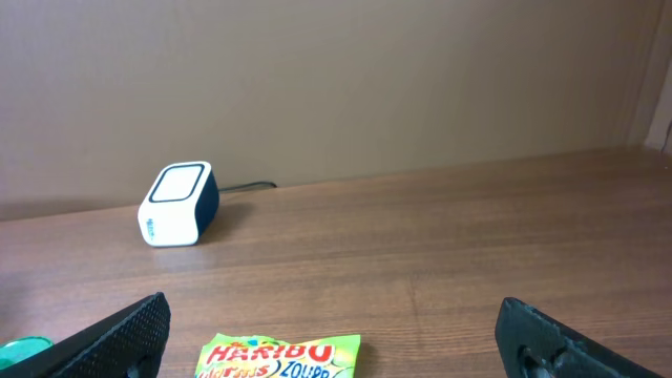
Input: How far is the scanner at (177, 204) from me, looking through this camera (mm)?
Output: The camera is 482 millimeters from the scanner at (177, 204).
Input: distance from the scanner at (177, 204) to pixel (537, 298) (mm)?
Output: That's roughly 453 millimeters.
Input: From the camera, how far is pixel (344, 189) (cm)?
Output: Approximately 59.9 centimeters.
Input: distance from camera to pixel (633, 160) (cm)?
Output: About 56.1 centimeters.
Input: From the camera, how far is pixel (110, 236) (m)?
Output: The camera is 0.552 meters from pixel (110, 236).
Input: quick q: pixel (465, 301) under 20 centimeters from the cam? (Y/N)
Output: N
